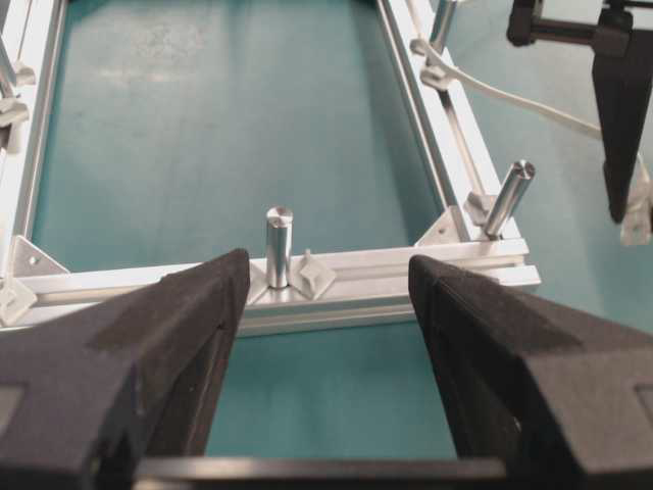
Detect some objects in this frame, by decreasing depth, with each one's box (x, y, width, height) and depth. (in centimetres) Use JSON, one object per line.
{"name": "aluminum frame", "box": [0, 0, 540, 336], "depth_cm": 34.0}
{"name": "silver metal peg", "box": [484, 160, 52, 77], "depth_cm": 32.0}
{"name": "silver metal peg", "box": [266, 206, 27, 83], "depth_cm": 29.1}

